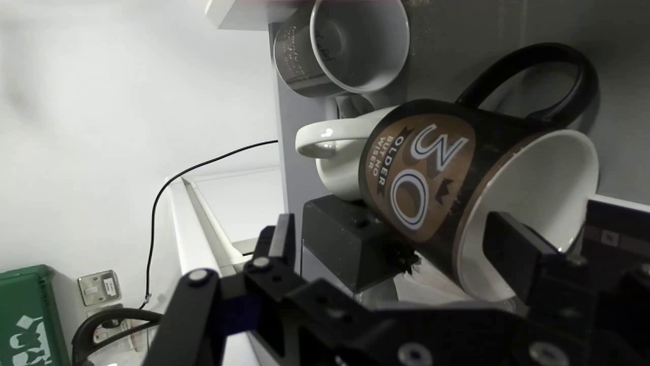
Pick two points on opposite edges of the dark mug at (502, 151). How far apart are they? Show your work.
True size ≈ 12.1 cm
Endpoints: (415, 247), (587, 59)
Size in pixels = √((587 − 415)² + (247 − 59)²) = 255 px
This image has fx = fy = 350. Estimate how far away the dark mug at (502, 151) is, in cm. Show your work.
Distance = focal length × true size ÷ size in pixels = 350 × 12.1 ÷ 255 = 16.6 cm
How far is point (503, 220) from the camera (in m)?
0.140
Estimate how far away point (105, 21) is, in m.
0.852
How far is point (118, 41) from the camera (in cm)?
86.7
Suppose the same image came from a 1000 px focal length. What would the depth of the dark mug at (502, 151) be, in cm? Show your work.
Distance = focal length × true size ÷ size in pixels = 1000 × 12.1 ÷ 255 = 47.5 cm
